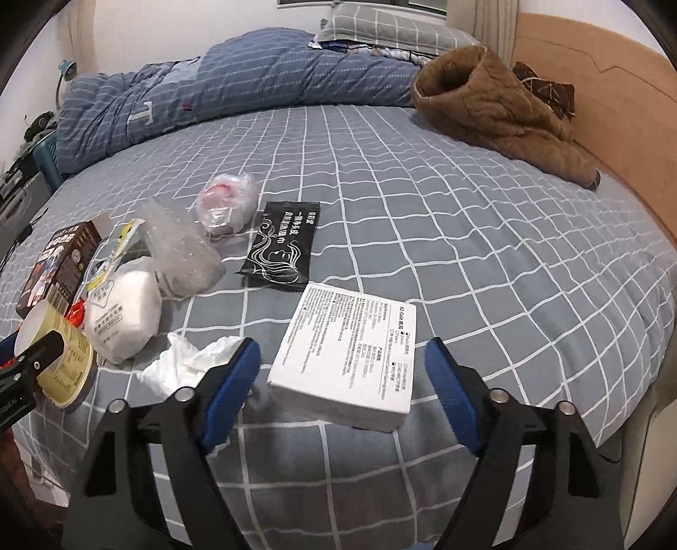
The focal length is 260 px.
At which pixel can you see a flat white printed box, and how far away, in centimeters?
[347,356], 12.6 centimeters

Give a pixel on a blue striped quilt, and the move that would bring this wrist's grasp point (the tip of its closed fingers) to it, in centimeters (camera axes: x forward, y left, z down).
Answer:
(212,81), offset (42.1, 40.5, -63.0)

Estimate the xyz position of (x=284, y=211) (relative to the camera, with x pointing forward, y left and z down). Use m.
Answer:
(0.266, 0.064, -0.068)

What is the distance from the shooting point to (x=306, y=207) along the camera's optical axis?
0.890 feet

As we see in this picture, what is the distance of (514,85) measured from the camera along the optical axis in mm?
356

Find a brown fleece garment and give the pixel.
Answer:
(487, 110)

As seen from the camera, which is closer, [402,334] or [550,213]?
[402,334]

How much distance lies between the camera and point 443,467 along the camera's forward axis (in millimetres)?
115

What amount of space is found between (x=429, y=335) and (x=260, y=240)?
171 mm

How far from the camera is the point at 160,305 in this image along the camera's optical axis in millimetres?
165

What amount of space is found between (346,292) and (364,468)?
0.106m

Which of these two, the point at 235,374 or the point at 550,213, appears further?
the point at 550,213

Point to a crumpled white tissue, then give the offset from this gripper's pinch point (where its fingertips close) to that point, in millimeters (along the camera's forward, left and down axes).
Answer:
(186, 360), offset (0, 96, 14)

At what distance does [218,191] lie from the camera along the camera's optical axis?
21.9cm

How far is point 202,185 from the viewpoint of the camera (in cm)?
33.8

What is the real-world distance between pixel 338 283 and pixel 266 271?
61 mm

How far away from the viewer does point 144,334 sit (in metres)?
0.143

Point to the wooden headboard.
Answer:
(614, 85)

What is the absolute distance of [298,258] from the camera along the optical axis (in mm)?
222

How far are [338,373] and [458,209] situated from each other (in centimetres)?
24.6

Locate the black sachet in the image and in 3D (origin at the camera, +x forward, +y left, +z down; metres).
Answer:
(282, 246), at (0.231, 0.057, -0.027)

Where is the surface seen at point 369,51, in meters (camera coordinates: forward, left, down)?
(0.622, -0.080, -0.740)

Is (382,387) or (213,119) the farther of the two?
(213,119)
